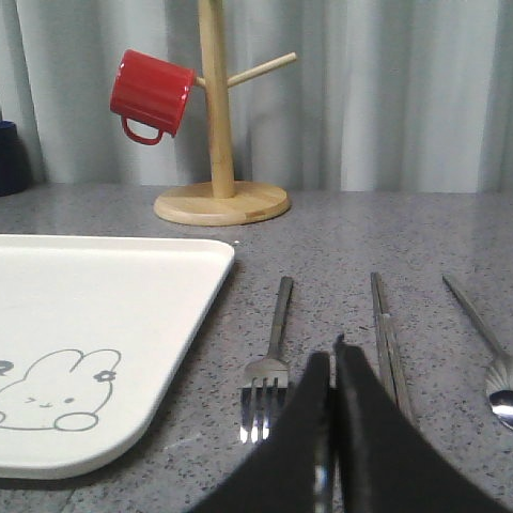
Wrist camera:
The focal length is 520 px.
- How far is the white plate at 96,317 from where the fingertips are? In mm, please. Reply in plain English.
- Roughly 285 mm.
- Left or right: where is the shiny spoon handle at 450,282 relative to the jaws? Reply in plain English.
- My answer: right.
- How far ahead of the fingertips, along the approach axis, is the fork at 264,387? In mm, please. Reply in plain English.
- 124 mm from the fingertips.
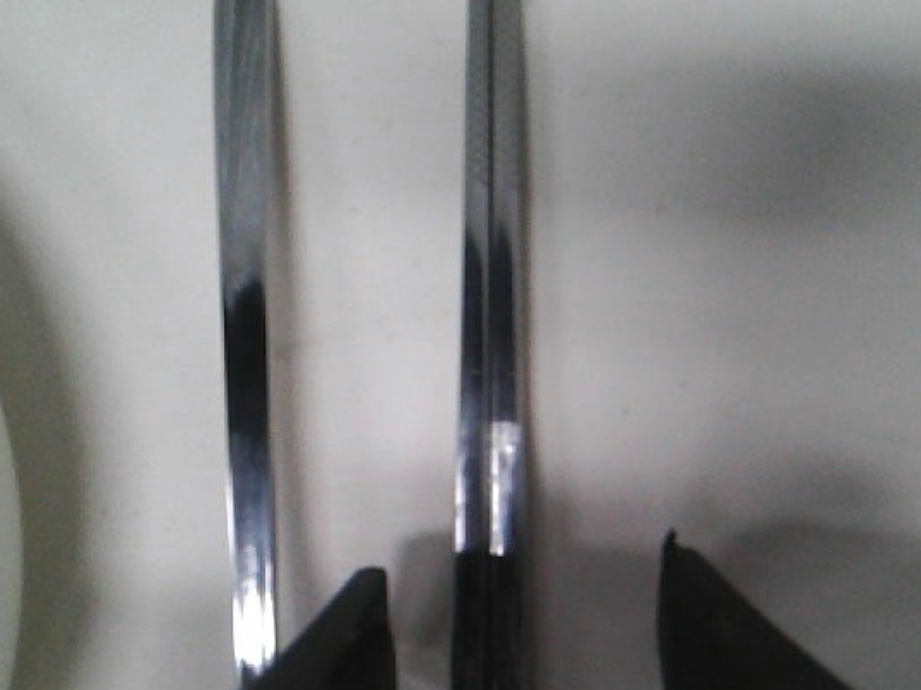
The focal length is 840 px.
- How far is the white plate at 0,564 from where the fingertips are? In mm, please. Reply in plain English.
- Roughly 82 mm.
